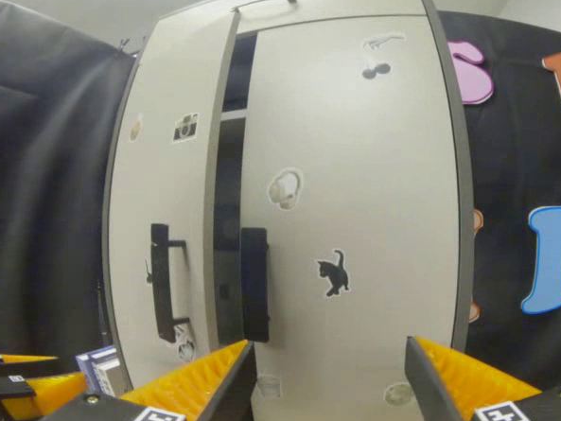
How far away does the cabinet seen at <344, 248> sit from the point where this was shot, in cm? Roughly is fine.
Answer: The cabinet seen at <344, 248> sits about 32cm away.
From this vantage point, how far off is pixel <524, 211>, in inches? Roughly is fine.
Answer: Looks like 21in.
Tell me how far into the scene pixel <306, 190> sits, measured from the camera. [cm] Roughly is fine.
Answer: Maybe 34cm.
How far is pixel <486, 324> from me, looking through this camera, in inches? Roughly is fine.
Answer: I'd say 22in.
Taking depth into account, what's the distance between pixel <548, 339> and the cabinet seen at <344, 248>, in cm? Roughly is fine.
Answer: 72cm
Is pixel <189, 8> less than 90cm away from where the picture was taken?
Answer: yes
